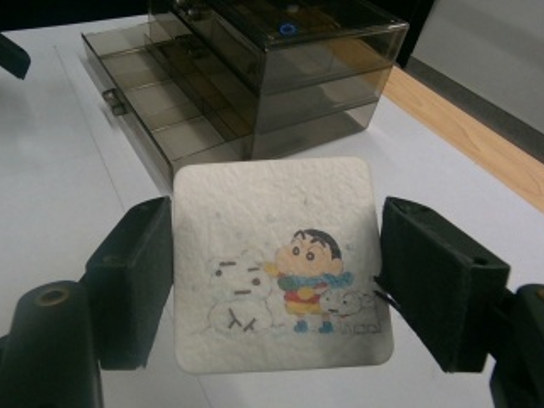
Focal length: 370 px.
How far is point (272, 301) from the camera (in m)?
0.080
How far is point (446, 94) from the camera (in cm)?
144.7
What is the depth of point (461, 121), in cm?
40.3
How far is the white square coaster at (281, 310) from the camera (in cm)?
8.1
